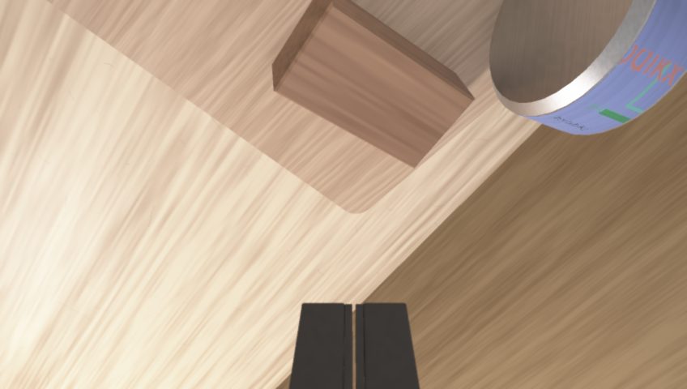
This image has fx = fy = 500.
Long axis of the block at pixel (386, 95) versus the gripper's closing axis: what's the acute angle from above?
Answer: 36 deg
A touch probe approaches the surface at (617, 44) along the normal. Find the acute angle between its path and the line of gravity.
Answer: 45 deg
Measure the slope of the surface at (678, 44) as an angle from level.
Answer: 9 deg
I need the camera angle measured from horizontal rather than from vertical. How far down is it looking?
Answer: 52 deg
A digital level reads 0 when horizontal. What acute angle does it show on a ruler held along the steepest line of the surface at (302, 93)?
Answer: 0 deg
